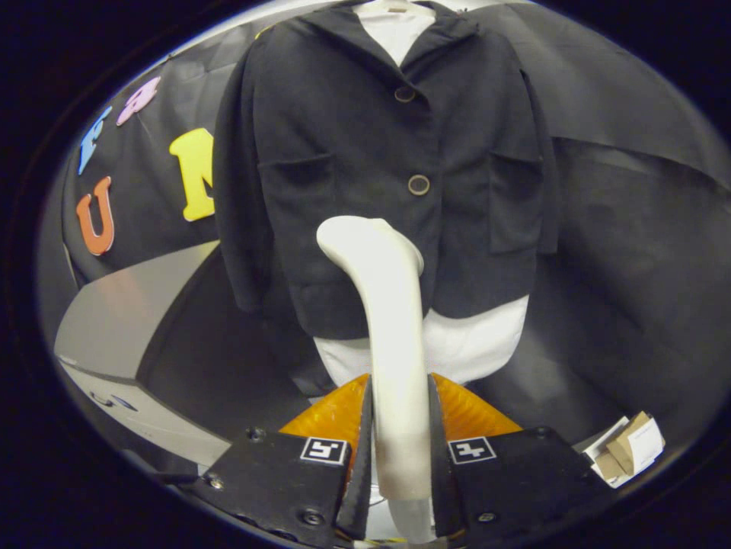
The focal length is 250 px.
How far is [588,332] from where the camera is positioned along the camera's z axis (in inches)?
15.57

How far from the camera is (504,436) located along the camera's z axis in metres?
0.057

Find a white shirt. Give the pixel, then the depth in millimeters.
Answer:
[470,343], 331 millimeters

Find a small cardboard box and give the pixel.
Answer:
(630, 450)

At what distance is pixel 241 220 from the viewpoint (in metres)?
0.283

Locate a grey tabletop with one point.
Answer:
[116,313]

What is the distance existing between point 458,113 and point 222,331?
45.7 centimetres

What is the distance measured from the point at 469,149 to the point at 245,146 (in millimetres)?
272

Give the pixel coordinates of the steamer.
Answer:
[390, 328]

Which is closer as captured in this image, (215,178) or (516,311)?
(215,178)

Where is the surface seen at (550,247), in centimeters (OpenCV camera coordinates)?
(29.5, -5.3, 31.1)

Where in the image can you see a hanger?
(391, 6)

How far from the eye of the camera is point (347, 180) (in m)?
0.233

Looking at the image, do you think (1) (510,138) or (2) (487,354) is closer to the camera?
(1) (510,138)

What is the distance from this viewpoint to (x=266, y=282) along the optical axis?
1.139 feet

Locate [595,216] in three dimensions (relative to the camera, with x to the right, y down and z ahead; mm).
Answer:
(453, -140, 314)

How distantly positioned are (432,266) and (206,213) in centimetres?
62.4

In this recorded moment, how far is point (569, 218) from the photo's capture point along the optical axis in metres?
0.381

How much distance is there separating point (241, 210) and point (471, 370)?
1.475 feet

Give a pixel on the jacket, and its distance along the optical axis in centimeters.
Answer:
(397, 175), 23.1 centimeters

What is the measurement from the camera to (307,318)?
30.5cm

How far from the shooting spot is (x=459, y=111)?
0.674 feet

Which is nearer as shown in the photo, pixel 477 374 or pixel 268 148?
pixel 268 148
